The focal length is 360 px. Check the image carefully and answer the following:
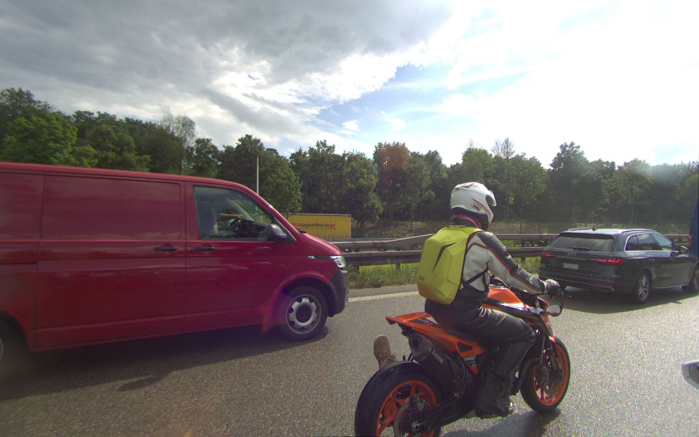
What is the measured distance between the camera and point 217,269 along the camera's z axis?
12.8 feet

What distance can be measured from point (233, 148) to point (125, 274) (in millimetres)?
59219

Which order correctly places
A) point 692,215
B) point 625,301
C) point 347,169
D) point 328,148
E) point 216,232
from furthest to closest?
point 328,148
point 347,169
point 692,215
point 625,301
point 216,232

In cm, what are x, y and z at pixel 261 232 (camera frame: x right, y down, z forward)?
(-105, 13, 416)

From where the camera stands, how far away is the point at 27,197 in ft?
10.4

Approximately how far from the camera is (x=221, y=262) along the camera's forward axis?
3.90 m

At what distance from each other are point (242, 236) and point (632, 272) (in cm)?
727

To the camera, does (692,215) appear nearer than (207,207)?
No

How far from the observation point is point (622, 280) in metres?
6.58

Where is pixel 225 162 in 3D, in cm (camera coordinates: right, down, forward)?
(-2111, -941, 5982)

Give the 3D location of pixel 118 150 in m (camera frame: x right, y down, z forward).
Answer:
(-30.63, -8.89, 46.91)

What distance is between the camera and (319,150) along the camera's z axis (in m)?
64.9

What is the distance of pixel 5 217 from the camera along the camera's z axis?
307cm

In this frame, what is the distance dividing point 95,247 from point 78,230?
8.2 inches

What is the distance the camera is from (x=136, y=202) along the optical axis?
11.8 feet

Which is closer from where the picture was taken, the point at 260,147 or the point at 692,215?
the point at 692,215

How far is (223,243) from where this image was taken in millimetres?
3914

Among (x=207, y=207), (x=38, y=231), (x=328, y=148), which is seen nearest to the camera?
(x=38, y=231)

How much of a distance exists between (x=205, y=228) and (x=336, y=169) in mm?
61888

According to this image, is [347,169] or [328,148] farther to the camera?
[328,148]

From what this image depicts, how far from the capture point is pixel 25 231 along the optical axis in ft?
10.3

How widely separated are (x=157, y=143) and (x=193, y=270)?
212ft

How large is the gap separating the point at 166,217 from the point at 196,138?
61.2 m
